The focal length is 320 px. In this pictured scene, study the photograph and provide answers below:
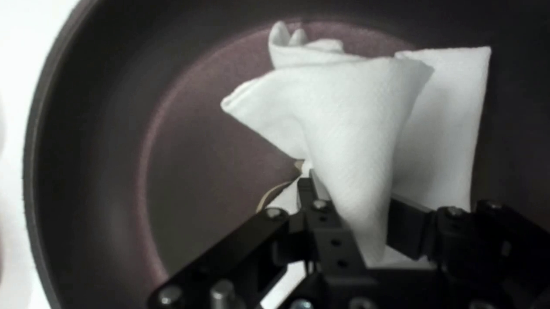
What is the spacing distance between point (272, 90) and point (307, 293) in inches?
3.48

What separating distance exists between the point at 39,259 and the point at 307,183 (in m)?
0.16

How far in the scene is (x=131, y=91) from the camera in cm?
18.4

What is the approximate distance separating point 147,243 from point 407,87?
190 millimetres

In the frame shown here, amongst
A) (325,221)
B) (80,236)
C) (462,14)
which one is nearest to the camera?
(325,221)

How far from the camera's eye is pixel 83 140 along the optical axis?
0.596 feet

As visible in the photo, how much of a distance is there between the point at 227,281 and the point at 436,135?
4.62 inches

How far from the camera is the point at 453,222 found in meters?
0.11

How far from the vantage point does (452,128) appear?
15.0cm

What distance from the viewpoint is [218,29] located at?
0.18m

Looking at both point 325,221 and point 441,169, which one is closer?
point 325,221

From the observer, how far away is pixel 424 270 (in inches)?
3.59

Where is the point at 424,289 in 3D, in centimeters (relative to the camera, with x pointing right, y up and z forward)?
(3.9, -3.6, 8.4)

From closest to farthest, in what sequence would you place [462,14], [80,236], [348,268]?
[348,268] → [462,14] → [80,236]

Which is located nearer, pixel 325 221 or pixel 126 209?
pixel 325 221

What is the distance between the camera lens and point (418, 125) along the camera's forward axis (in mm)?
148

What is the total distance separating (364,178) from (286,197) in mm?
55

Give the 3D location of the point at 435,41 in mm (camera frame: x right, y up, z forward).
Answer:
(82, 58, 163)

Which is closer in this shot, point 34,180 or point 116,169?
point 34,180

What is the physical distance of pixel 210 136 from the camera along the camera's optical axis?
199mm

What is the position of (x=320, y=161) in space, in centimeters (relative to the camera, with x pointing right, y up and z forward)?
(1.9, -0.3, 13.6)

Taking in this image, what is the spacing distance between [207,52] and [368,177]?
120 millimetres

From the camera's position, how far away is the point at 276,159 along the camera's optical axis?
19.3cm
